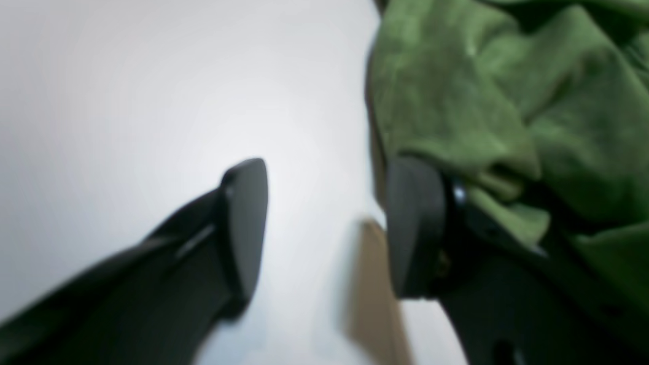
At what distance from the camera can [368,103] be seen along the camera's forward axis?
0.162m

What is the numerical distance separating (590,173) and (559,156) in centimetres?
1.1

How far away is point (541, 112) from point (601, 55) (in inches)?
0.93

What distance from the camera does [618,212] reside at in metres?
0.114

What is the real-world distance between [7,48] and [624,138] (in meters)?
0.213

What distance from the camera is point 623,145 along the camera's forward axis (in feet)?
0.354

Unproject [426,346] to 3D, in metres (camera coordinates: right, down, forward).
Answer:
(0.037, 0.060, 0.118)

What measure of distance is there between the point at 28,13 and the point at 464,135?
16.9 centimetres

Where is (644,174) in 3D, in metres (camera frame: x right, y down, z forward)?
(0.105, -0.003, 0.107)

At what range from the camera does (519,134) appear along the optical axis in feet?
0.393

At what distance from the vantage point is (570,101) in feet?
0.383

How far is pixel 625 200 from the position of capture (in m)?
0.110

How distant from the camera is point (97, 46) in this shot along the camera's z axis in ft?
0.427

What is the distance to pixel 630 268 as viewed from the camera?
0.376ft

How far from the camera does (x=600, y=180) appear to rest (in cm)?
11.1

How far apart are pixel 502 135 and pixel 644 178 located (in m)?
0.046

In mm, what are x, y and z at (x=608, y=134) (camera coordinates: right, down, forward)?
(96, -16, 110)
